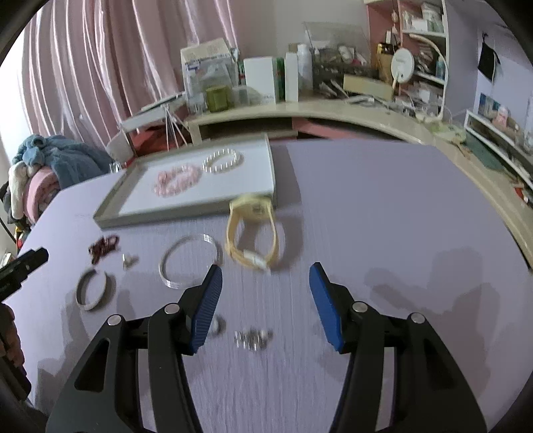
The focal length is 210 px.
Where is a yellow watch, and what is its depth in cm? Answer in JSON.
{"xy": [252, 208], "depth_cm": 21.8}
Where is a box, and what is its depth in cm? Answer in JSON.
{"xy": [260, 69], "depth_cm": 59.2}
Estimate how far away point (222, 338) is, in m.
0.148
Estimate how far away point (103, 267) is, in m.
0.209
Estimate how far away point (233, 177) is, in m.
0.316
